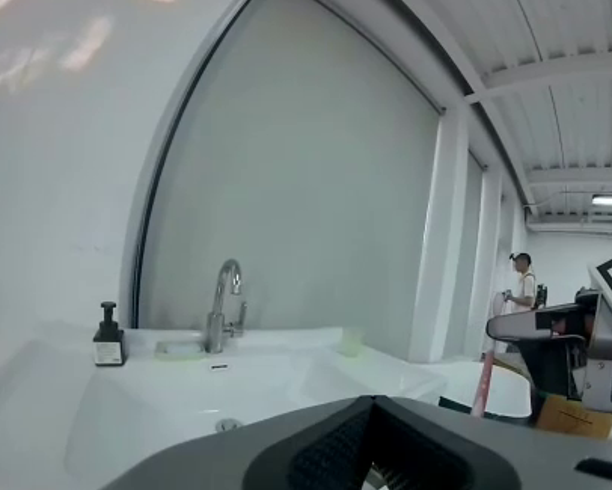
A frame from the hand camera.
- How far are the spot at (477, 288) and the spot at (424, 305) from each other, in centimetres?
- 95.8 cm
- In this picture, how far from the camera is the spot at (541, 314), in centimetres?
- 13.9 cm
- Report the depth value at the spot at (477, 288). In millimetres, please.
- 1749 mm
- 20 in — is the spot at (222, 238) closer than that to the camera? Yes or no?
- no
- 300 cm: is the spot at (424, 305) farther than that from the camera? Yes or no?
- no
